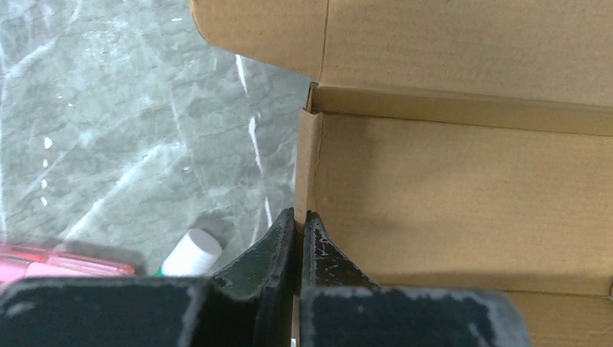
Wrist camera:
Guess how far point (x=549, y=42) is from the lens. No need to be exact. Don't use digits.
twelve centimetres
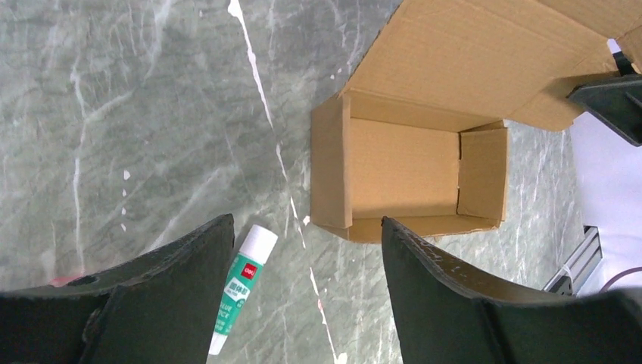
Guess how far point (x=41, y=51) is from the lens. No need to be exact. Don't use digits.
seventeen centimetres
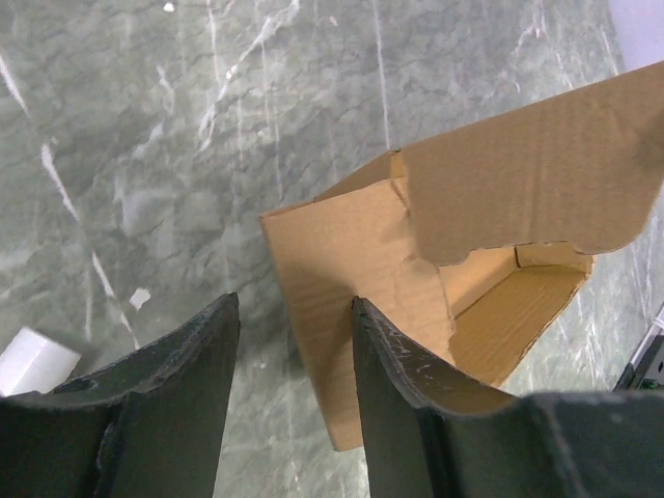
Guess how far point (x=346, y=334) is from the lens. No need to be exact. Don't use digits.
fifteen centimetres
